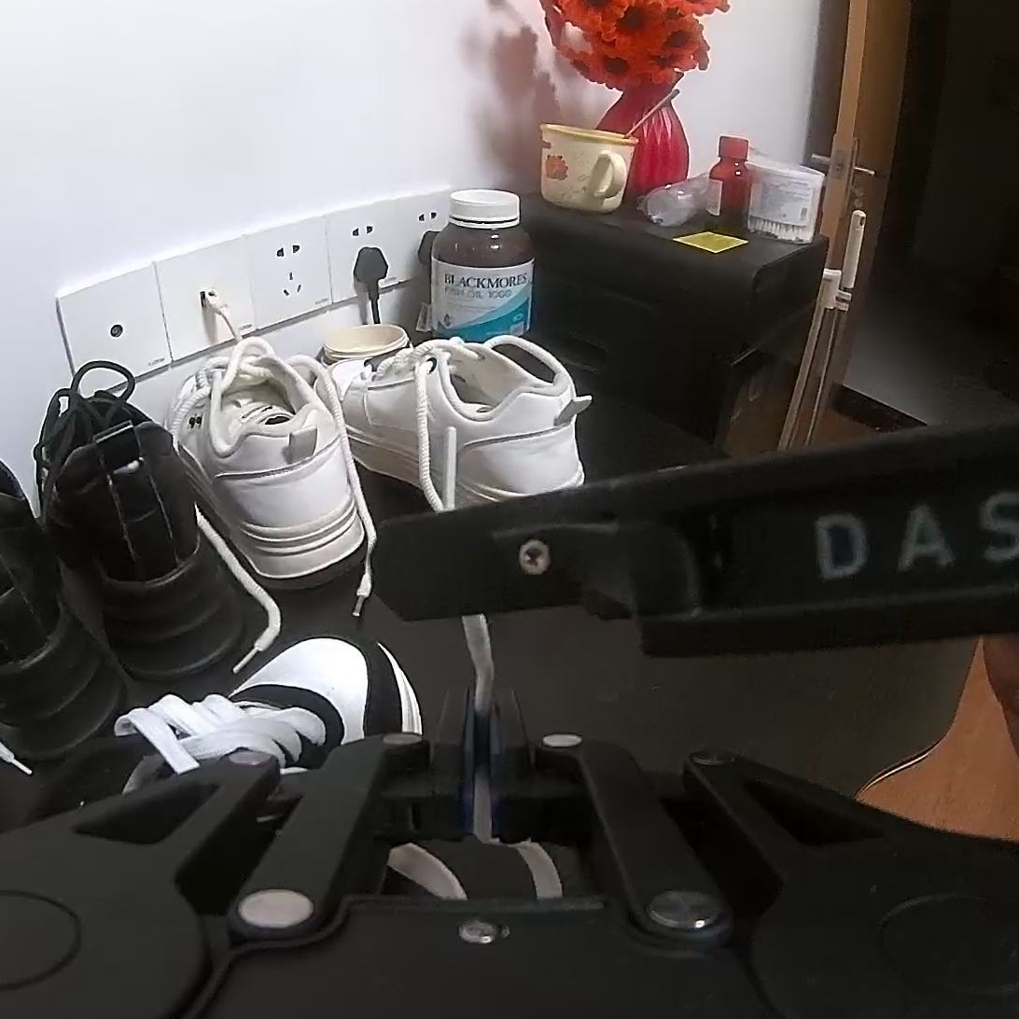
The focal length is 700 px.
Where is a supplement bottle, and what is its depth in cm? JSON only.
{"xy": [483, 265], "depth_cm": 62.8}
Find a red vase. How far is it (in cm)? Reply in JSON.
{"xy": [661, 145], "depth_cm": 66.4}
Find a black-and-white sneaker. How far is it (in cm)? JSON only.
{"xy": [312, 690], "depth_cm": 26.4}
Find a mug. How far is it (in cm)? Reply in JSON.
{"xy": [587, 166], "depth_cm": 61.5}
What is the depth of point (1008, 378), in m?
2.37
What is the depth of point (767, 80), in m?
1.06
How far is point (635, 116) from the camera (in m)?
0.66
